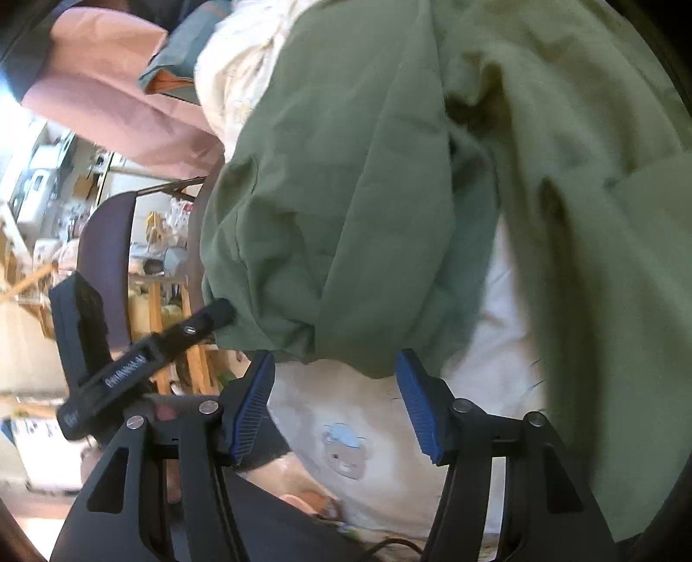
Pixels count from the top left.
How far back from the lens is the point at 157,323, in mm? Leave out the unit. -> 1328
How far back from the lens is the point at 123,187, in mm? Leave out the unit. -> 1708
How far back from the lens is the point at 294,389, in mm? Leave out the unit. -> 221
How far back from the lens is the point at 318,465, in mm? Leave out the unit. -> 188
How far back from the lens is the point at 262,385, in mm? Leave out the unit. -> 98
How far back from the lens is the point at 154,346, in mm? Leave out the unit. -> 118
